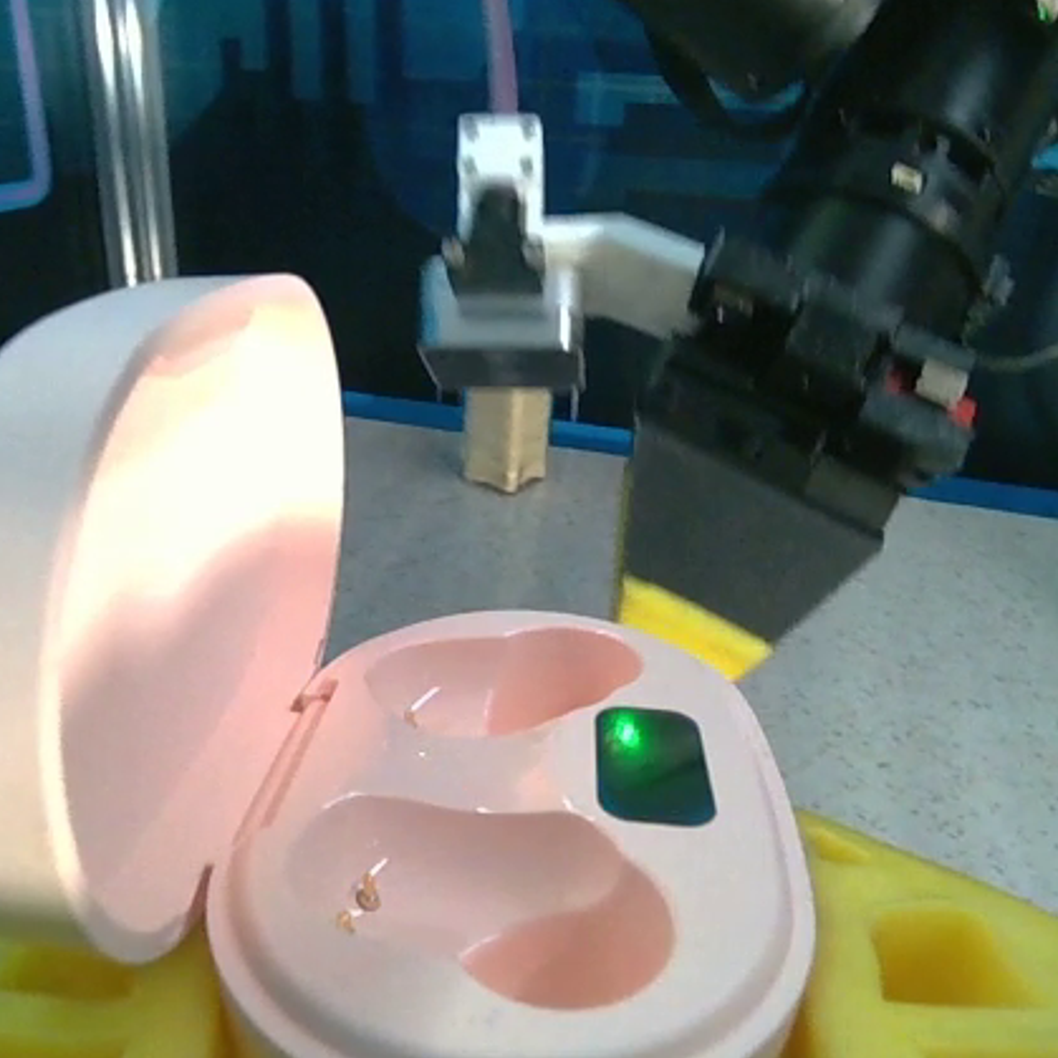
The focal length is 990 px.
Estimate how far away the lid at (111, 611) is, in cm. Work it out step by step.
True size ≈ 3.9 cm
Edge pixels: (43, 930), (183, 278)
Size in the image = √((183 - 43)² + (930 - 278)²) = 667 px
Depth = focal length · true size / size in the image = 990 · 3.9 / 667 = 5.8 cm
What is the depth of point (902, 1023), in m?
0.056
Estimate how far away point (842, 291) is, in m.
0.198
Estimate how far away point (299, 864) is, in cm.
6.3
